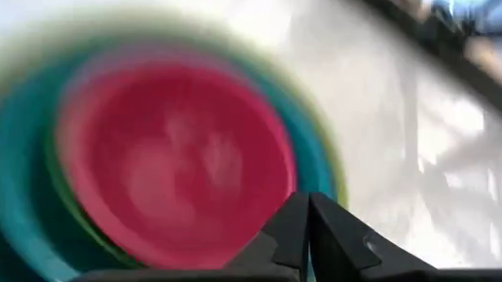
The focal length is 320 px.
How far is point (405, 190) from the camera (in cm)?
29.2
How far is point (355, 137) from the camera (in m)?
0.294
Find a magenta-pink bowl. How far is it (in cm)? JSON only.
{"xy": [173, 163], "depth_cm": 17.7}
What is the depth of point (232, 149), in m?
0.188
